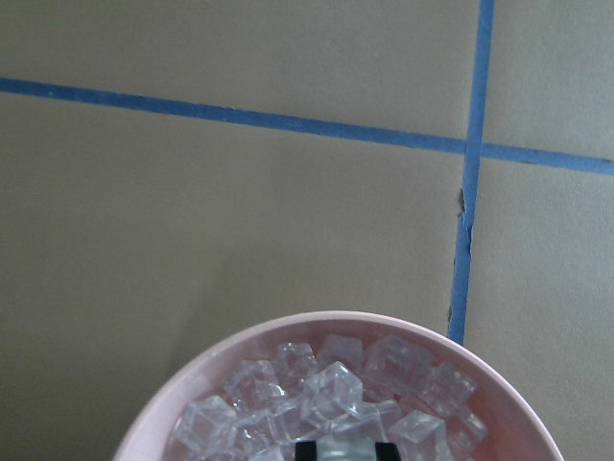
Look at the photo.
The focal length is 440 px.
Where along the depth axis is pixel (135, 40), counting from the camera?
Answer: roughly 0.311 m
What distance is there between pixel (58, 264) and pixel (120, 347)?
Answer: roughly 0.069 m
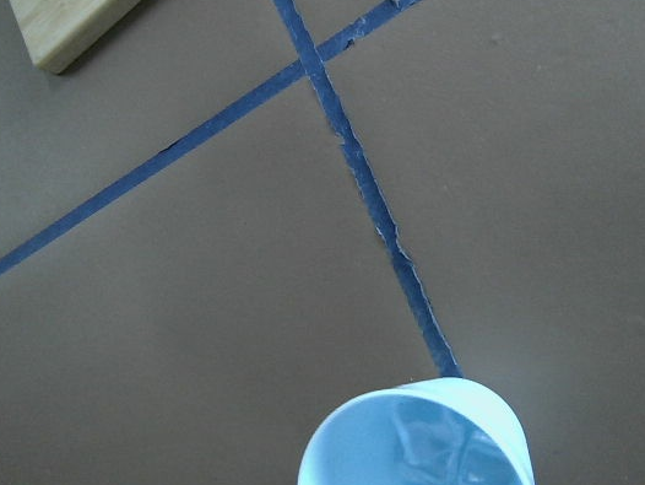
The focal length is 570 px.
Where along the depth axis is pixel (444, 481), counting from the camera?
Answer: roughly 0.240 m
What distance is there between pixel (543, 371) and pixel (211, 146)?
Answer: roughly 0.200 m
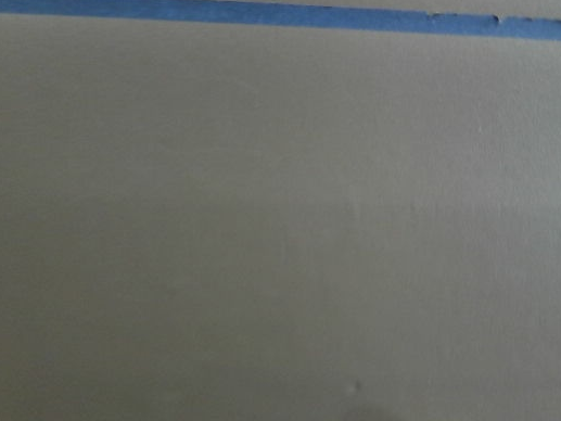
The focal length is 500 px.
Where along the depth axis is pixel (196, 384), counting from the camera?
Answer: roughly 0.216 m
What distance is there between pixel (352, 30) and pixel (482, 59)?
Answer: roughly 0.060 m
